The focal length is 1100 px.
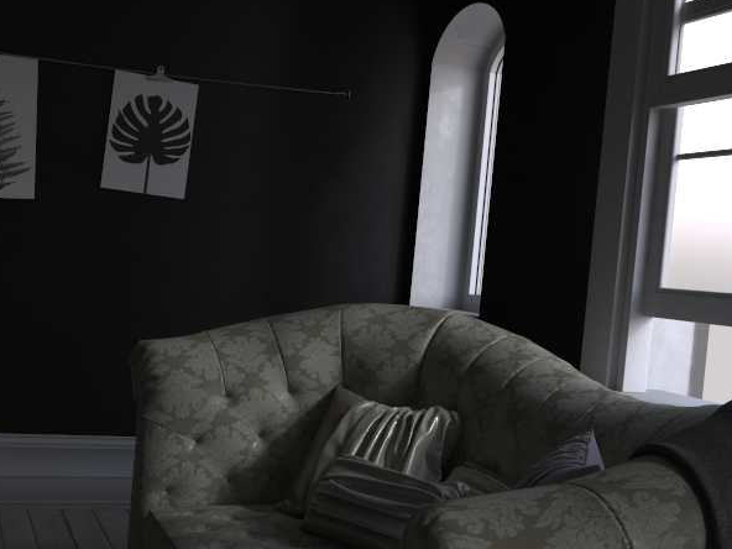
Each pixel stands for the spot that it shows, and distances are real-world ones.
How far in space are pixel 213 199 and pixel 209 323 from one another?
62 centimetres

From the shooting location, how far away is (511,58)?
16.4ft

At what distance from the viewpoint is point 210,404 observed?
12.1ft

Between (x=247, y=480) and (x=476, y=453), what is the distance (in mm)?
815

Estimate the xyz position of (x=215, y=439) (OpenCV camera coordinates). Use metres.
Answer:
(-0.50, 0.55, 3.67)

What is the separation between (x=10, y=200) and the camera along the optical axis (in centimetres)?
523

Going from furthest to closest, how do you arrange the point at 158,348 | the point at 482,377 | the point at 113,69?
the point at 113,69 → the point at 158,348 → the point at 482,377

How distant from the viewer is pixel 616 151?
12.7 ft

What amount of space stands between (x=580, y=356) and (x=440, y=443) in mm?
1029

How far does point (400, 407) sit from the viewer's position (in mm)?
3759

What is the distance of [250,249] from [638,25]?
2.50m

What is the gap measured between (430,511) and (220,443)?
2.30 meters

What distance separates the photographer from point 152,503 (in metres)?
3.60

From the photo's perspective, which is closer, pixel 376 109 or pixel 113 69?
pixel 113 69

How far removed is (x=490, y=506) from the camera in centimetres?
146

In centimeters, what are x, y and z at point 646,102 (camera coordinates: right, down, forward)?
(97, -60, 378)

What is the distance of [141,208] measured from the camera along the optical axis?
5.44 m

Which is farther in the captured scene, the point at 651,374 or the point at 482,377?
the point at 651,374

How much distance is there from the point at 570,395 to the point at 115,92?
3.06 metres

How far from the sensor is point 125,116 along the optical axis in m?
5.38

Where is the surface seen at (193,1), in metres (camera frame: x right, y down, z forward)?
(-0.85, -1.34, 5.49)

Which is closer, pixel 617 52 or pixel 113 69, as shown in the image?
pixel 617 52

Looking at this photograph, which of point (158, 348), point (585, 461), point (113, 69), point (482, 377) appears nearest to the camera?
point (585, 461)
